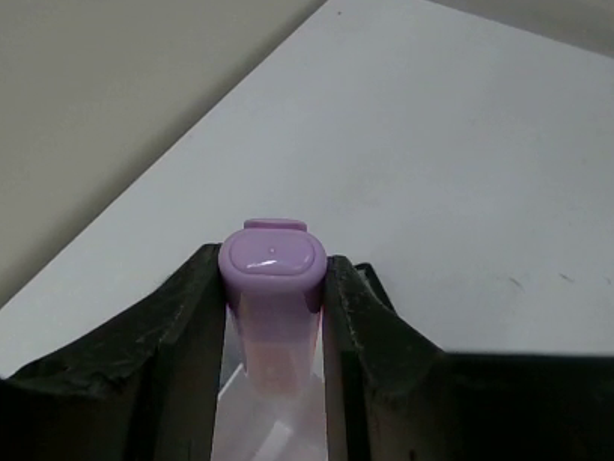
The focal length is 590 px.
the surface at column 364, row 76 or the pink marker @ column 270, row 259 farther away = The surface at column 364, row 76
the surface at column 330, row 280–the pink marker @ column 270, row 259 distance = 14 mm
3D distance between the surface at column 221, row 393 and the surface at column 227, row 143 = 289 mm
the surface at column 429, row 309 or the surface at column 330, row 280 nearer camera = The surface at column 330, row 280
